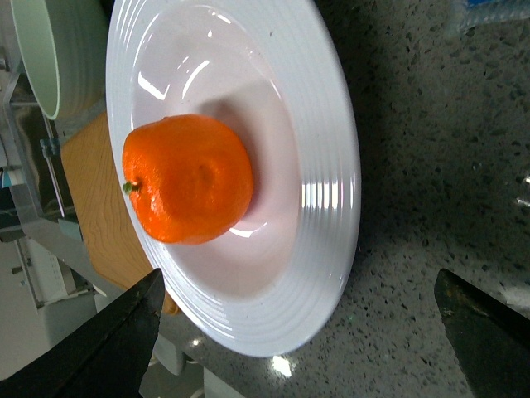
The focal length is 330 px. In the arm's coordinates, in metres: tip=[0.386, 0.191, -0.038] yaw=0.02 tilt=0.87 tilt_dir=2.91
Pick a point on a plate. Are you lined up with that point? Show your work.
Plate: at (331, 200)
Where the gripper would land, going straight down: (344, 251)
Offset right in the picture ≈ -0.008 m
Offset up in the picture ≈ 0.017 m
Picture right, in the arm's axes = (cos(yaw), sin(yaw)) = (cos(0.02), sin(0.02)) = (1.000, 0.020)
Picture up, in the arm's axes = (-sin(yaw), cos(yaw)) = (-0.020, 1.000)
Move = offset right × picture right + offset up × picture up = -0.008 × (1.000, 0.020) + 0.017 × (-0.020, 1.000) = (-0.008, 0.017) m
Goal = tip + move = (0.386, 0.191) + (-0.008, 0.017) = (0.378, 0.208) m
Length of the move = √((-0.008)² + 0.017²) = 0.019 m
Lined up (within 0.02 m)? 0.019 < 0.02, so yes
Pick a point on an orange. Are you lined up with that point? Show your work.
Orange: at (189, 177)
Where the gripper would land, going straight down: (344, 251)
Offset right in the picture ≈ -0.079 m
Offset up in the picture ≈ 0.013 m
Picture right, in the arm's axes = (cos(yaw), sin(yaw)) = (cos(0.02), sin(0.02)) = (1.000, 0.020)
Picture up, in the arm's axes = (-sin(yaw), cos(yaw)) = (-0.020, 1.000)
Move = offset right × picture right + offset up × picture up = -0.079 × (1.000, 0.020) + 0.013 × (-0.020, 1.000) = (-0.079, 0.011) m
Goal = tip + move = (0.386, 0.191) + (-0.079, 0.011) = (0.307, 0.202) m
Length of the move = √((-0.079)² + 0.011²) = 0.080 m
Lined up (within 0.02 m)? 0.080 ≥ 0.02, so no
